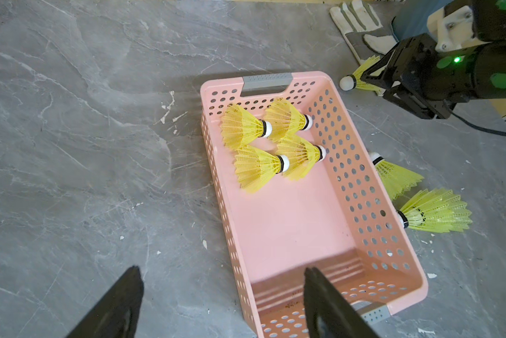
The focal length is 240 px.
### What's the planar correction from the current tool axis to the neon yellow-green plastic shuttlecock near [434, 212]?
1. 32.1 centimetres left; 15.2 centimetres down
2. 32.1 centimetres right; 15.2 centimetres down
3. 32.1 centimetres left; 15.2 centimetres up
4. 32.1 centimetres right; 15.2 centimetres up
2

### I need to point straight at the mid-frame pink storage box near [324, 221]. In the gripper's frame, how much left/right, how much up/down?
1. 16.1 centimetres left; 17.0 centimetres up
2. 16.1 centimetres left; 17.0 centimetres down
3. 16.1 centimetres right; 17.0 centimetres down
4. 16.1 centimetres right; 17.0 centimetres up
3

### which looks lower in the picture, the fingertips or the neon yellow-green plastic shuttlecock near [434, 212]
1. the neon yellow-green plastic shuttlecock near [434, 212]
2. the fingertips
2

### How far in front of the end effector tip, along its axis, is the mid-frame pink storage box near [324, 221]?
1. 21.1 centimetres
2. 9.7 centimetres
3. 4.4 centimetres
1

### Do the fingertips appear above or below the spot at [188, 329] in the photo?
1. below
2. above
2

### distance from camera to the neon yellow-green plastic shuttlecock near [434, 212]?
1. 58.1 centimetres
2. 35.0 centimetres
2

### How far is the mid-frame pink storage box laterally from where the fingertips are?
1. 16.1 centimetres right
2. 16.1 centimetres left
1

